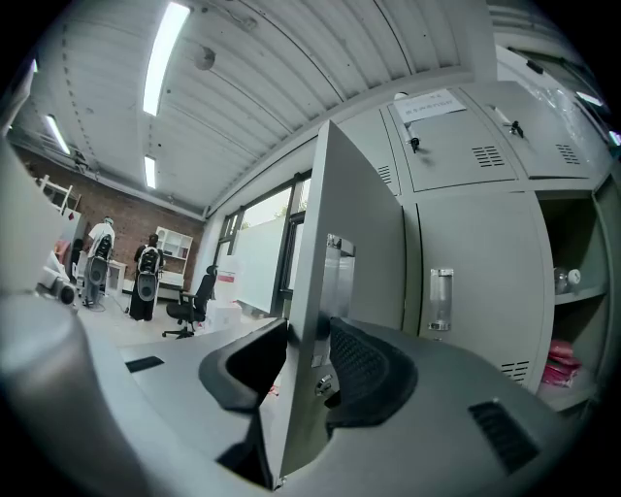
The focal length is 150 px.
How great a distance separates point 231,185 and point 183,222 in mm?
2128

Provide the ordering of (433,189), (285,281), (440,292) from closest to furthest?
(440,292), (433,189), (285,281)

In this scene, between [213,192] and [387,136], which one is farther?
[213,192]

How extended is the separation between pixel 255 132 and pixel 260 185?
34.62 inches

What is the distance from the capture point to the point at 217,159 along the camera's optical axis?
2.042m

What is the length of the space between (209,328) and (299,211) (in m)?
1.643

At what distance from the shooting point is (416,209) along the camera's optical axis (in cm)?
27.5

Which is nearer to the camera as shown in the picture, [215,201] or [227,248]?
[227,248]

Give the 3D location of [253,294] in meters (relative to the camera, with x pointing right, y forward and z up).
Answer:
(-0.775, 1.939, -0.703)

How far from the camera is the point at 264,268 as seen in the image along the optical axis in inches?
76.12

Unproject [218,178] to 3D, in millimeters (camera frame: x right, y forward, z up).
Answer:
(-1801, 2533, 1331)

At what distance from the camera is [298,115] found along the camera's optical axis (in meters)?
1.367

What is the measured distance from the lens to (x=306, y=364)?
94mm

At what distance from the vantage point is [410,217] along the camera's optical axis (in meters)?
0.279

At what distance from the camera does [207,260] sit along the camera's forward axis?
10.273 ft

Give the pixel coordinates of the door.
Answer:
(354,224)

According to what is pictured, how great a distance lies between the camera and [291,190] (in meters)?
1.866

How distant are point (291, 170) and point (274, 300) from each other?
1689 mm
